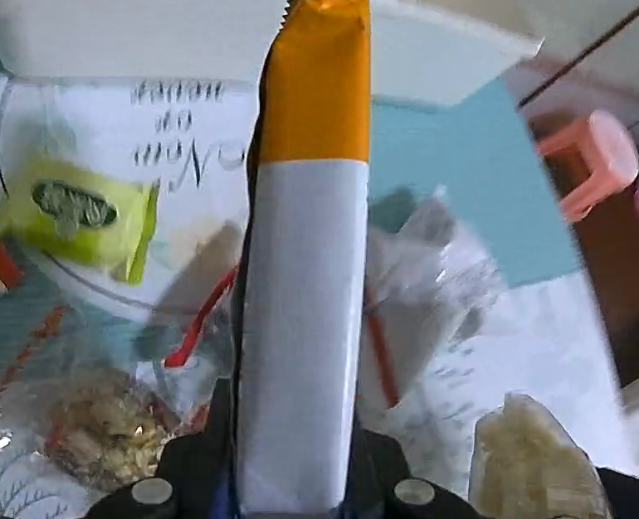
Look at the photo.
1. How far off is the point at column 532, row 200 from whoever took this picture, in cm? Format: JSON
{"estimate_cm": 35.3}
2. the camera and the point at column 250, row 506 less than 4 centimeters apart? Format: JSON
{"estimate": false}
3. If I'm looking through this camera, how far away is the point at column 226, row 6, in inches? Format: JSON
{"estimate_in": 7.8}
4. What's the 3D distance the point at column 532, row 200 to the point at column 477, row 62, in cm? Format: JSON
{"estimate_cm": 12.1}
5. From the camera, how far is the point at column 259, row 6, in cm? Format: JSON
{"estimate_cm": 20.3}
